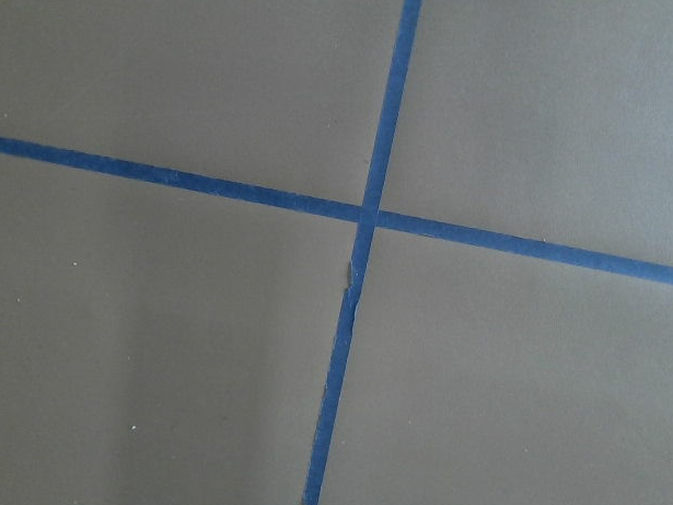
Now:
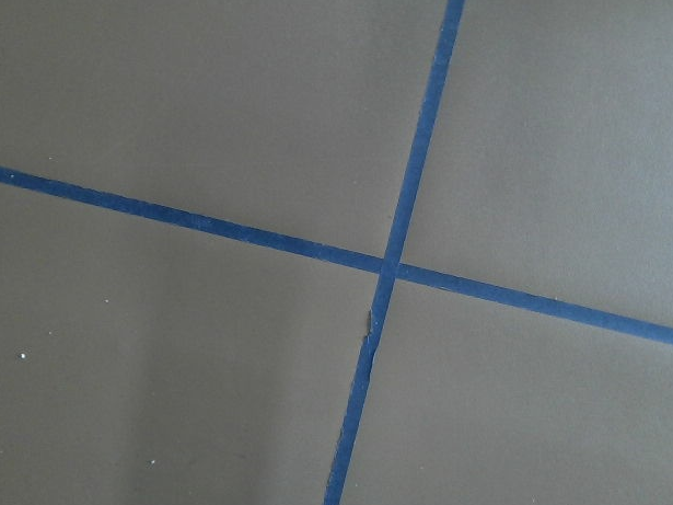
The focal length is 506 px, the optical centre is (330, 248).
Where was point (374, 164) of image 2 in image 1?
[348, 106]
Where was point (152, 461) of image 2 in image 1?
[133, 427]
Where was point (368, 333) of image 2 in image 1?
[348, 285]
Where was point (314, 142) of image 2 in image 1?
[282, 85]
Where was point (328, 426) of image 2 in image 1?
[312, 383]
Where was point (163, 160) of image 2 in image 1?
[124, 112]
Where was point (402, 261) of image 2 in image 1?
[381, 208]
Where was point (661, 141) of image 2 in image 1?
[653, 67]
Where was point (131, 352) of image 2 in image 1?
[104, 315]
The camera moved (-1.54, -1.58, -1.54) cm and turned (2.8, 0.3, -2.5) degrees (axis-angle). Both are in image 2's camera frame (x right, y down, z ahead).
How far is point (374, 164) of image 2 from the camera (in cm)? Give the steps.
In image 1: (348, 106)
Lens distortion: small
Corrected for the turn = (348, 106) rotated by (-2.8, -0.3, 2.5) degrees = (351, 133)
Shift in y = 133 − 164 = -31 px
Pixels from centre = 133 − 248 = -115 px
Depth = (focal length × move down − pixels from centre × move ahead) ÷ shift = (506 × (-1.58) − (-115) × (-1.54)) ÷ (-31) = (-799.48 − 177.1) ÷ (-31) = -976.58 ÷ (-31) = 31.5 cm
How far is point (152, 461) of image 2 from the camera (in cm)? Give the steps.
In image 1: (133, 427)
Lens distortion: small
Corrected for the turn = (133, 427) rotated by (-2.8, -0.3, 2.5) degrees = (118, 447)
Shift in x = 118 − 152 = -34 px
Pixels from centre = 118 − 330 = -212 px
Depth = (focal length × move right − pixels from centre × move ahead) ÷ shift = (506 × (-1.54) − (-212) × (-1.54)) ÷ (-34) = (-779.24 − 326.48) ÷ (-34) = -1105.72 ÷ (-34) = 32.5 cm
